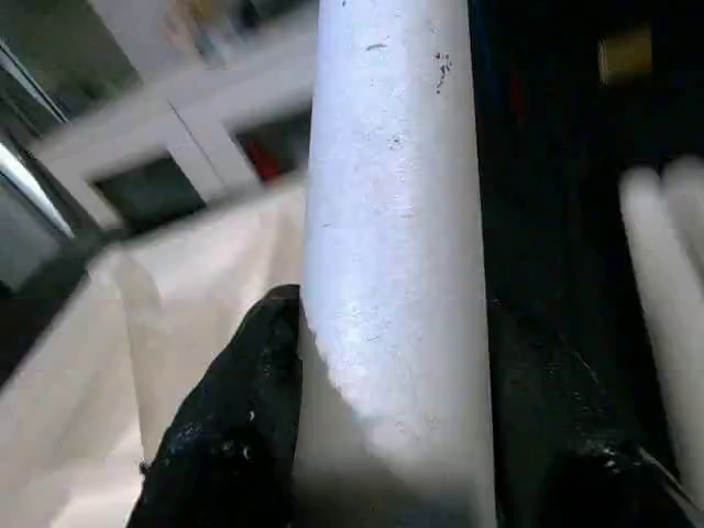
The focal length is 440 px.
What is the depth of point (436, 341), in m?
0.079
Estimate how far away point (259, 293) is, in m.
0.450
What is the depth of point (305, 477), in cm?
7.9
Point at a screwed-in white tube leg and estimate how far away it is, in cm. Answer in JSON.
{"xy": [397, 409], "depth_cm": 7.5}
